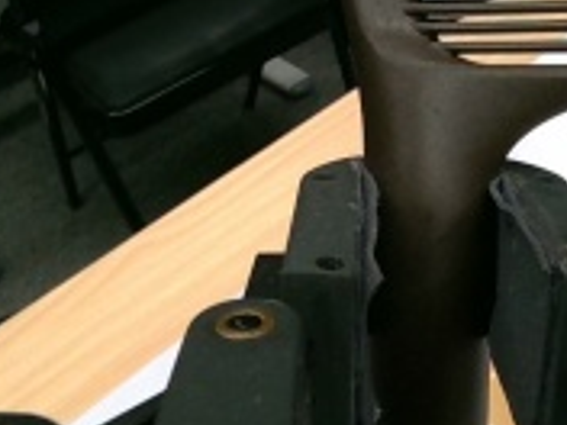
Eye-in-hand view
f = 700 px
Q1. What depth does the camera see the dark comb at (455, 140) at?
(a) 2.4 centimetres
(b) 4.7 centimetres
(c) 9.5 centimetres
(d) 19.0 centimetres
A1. c

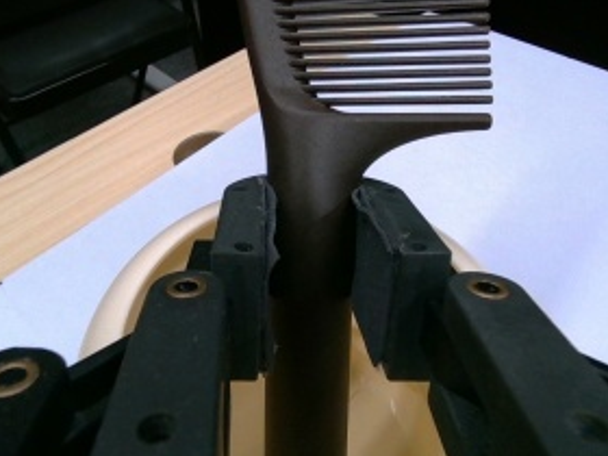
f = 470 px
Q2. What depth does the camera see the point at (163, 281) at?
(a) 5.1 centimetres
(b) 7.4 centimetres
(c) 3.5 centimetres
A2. b

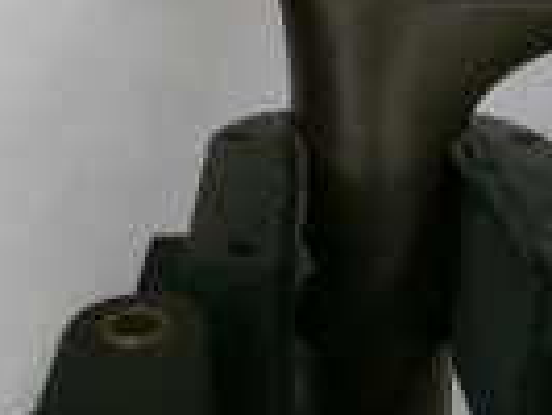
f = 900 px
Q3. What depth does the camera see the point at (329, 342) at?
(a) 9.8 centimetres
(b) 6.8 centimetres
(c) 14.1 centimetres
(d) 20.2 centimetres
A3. a

